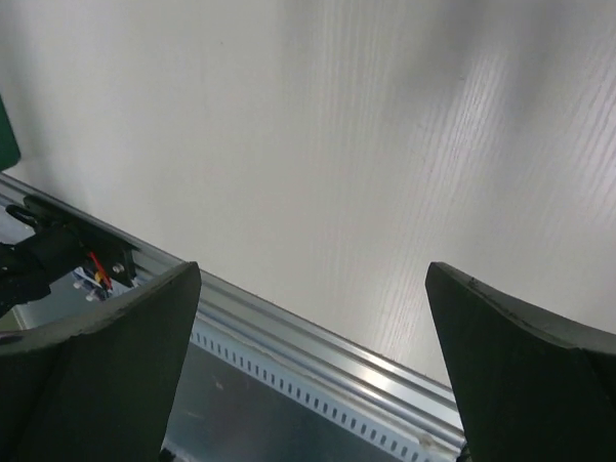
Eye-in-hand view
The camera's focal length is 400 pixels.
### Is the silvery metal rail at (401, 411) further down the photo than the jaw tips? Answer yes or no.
yes

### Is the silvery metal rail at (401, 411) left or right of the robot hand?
right

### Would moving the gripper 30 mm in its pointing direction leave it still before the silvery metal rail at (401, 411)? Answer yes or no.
no

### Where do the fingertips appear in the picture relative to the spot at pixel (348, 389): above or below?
above

